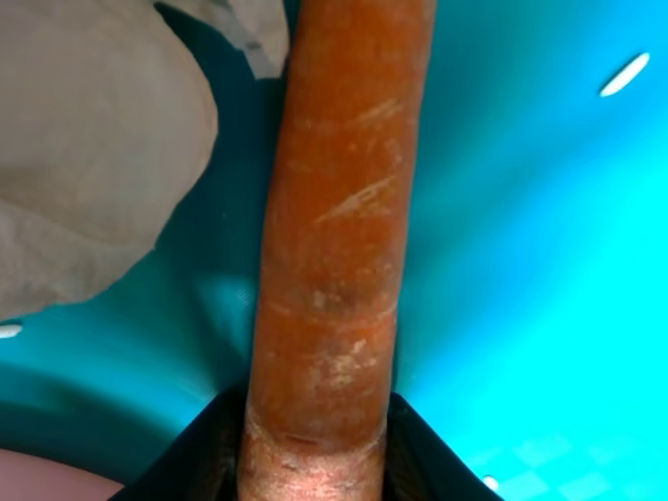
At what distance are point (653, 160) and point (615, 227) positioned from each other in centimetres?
1.2

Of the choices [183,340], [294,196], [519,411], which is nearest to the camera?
[294,196]

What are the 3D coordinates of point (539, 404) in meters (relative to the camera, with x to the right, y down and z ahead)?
(0.045, 0.034, 0.101)

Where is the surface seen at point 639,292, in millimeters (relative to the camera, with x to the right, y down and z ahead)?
(56, 8, 86)

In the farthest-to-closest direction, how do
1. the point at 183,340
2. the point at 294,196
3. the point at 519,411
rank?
1. the point at 519,411
2. the point at 183,340
3. the point at 294,196

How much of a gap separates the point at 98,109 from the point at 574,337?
9.1 cm

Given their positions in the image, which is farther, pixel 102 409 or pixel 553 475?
pixel 553 475

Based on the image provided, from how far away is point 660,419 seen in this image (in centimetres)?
10.8

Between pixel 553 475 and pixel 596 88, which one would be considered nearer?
pixel 596 88

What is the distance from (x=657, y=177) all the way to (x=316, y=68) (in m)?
0.06

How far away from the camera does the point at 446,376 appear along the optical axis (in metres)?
0.09

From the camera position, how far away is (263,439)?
0.07m

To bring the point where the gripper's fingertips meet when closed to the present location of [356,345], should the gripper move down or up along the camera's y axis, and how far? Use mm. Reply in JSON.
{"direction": "up", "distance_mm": 20}

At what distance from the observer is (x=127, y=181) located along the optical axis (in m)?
0.06

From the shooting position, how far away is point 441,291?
81 millimetres

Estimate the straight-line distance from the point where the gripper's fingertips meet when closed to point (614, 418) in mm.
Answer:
72

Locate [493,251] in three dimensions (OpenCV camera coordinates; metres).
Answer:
(0.027, 0.000, 0.077)

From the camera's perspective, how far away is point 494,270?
8.0cm

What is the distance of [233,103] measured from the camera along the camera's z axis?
0.06m

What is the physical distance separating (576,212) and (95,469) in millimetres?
111

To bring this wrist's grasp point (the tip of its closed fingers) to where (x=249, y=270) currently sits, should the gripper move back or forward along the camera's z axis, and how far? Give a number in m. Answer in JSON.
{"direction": "back", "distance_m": 0.020}

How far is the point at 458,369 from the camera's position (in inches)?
3.65

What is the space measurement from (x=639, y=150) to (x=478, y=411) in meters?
0.06

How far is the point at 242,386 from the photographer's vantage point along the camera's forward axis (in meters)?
0.09

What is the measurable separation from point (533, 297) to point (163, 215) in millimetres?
65

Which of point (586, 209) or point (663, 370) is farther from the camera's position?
point (663, 370)

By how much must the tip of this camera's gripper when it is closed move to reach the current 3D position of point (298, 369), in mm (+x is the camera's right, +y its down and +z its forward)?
(1, -17, -30)
